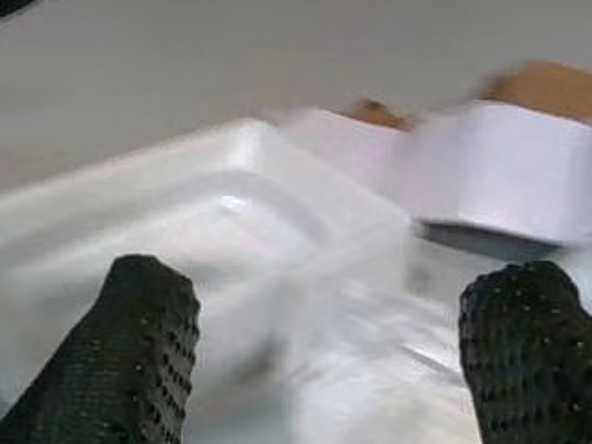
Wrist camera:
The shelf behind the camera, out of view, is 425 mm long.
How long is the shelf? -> 425 mm
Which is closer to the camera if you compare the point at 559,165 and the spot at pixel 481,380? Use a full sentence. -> In the comparison between the point at 559,165 and the spot at pixel 481,380, the closer to the camera is the spot at pixel 481,380.
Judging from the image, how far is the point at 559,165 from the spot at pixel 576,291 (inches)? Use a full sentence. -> Measured point to point, the point at 559,165 and the spot at pixel 576,291 are 8.6in apart.
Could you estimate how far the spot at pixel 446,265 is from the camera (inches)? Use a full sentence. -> The range from the camera to the spot at pixel 446,265 is 12.0in.
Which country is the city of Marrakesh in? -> Marrakesh is in Morocco.
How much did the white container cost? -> Can't tell from the photo.
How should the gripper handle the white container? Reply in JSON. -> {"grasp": "pinch one rim", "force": "gentle", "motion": "slow and level"}
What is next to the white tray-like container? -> White box-like objects with brown parts are next to it.
